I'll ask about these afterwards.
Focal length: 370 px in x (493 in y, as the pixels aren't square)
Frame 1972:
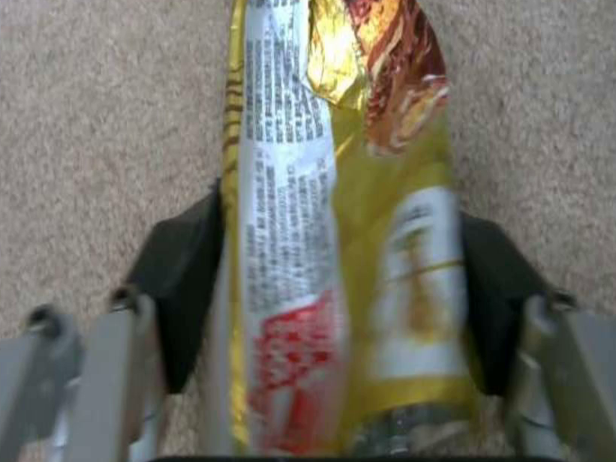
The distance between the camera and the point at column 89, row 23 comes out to 14.3 cm.
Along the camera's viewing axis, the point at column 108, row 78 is 14.3 cm out.
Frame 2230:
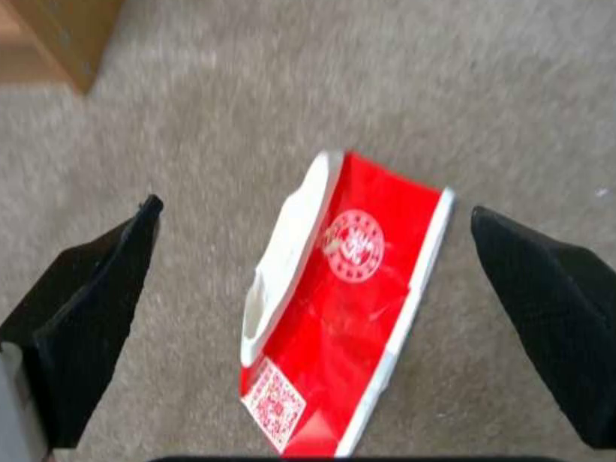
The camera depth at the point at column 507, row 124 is 25.0 cm.
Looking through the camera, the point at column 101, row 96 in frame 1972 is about 14.1 cm away.
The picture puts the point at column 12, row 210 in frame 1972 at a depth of 13.2 cm.
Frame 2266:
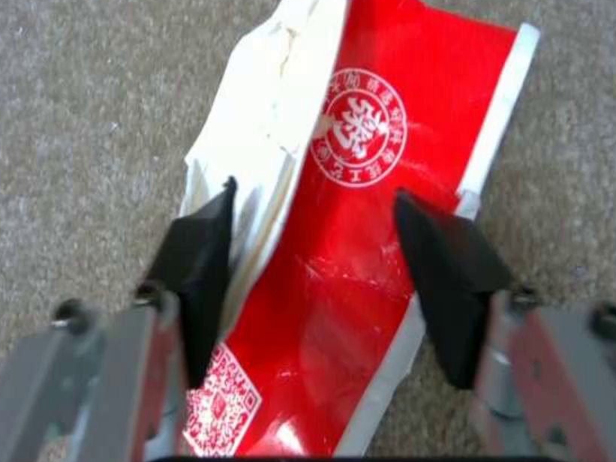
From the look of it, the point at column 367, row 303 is 12.9 cm from the camera.
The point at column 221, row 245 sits 10.2 cm from the camera.
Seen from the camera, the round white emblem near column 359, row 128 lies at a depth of 14.2 cm.
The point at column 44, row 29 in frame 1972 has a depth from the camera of 13.9 cm.
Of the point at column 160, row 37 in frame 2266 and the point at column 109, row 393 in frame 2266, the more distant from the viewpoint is the point at column 160, row 37 in frame 2266.
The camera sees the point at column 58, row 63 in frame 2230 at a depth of 32.6 cm.
